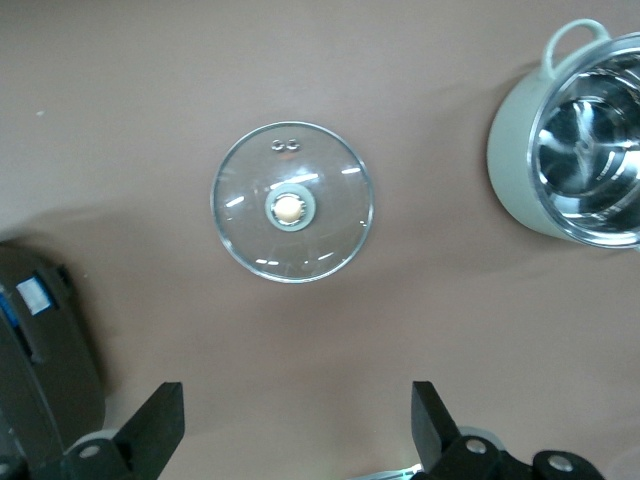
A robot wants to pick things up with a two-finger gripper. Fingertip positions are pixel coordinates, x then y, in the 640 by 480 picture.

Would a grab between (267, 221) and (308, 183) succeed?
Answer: Yes

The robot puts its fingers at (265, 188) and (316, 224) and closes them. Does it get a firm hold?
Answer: Yes

